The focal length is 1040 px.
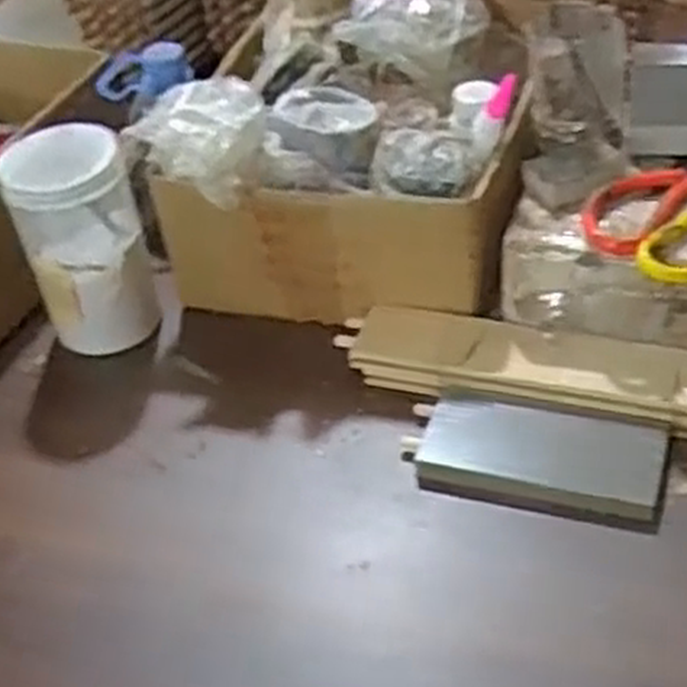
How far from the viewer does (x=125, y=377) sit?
770 millimetres

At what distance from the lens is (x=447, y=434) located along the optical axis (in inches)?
26.82

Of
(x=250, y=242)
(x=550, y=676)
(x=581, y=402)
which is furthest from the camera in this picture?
(x=250, y=242)

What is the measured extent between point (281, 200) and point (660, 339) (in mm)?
273

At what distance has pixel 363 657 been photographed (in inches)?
22.98

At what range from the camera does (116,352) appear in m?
0.784

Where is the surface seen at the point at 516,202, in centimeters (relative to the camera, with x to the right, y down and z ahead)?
(12.1, -9.8, 73.1)

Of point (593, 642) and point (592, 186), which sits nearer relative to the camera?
point (593, 642)

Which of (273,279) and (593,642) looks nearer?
(593,642)

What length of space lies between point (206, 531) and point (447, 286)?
0.239m

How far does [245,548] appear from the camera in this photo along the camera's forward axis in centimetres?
63.1

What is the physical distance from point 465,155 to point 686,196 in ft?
0.493

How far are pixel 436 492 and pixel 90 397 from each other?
0.264 metres

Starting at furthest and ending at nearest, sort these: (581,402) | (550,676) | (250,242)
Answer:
(250,242), (581,402), (550,676)

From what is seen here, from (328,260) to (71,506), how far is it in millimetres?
244

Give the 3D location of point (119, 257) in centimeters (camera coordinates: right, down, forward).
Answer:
(-15.9, -6.1, 75.9)

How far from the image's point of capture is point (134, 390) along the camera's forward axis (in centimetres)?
75.9

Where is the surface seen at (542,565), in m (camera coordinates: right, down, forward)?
(0.120, 0.134, 0.617)

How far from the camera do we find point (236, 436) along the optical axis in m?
0.715

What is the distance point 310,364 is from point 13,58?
18.49 inches

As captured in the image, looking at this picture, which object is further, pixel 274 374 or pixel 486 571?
pixel 274 374

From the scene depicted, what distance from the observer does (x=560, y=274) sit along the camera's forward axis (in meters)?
0.700

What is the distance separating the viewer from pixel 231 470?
0.688 metres
